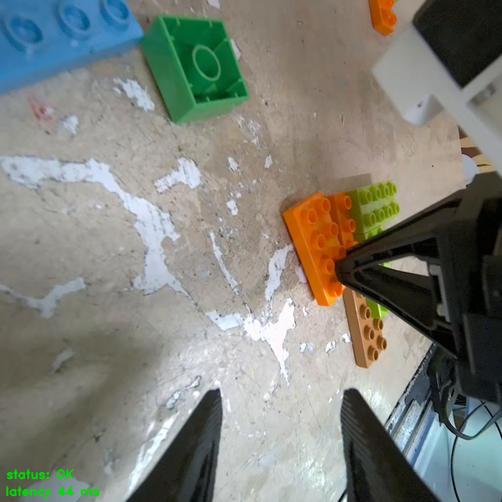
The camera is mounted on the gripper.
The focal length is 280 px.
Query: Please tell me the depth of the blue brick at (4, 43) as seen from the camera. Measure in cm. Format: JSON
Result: {"answer_cm": 8.2}
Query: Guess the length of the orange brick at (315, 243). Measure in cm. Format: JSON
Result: {"answer_cm": 6.4}
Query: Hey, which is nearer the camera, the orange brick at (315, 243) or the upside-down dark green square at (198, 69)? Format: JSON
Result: {"answer": "upside-down dark green square"}
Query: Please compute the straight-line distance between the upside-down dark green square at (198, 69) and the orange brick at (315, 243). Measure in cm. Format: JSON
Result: {"answer_cm": 10.3}
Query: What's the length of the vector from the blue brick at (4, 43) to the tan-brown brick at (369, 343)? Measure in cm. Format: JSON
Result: {"answer_cm": 23.9}
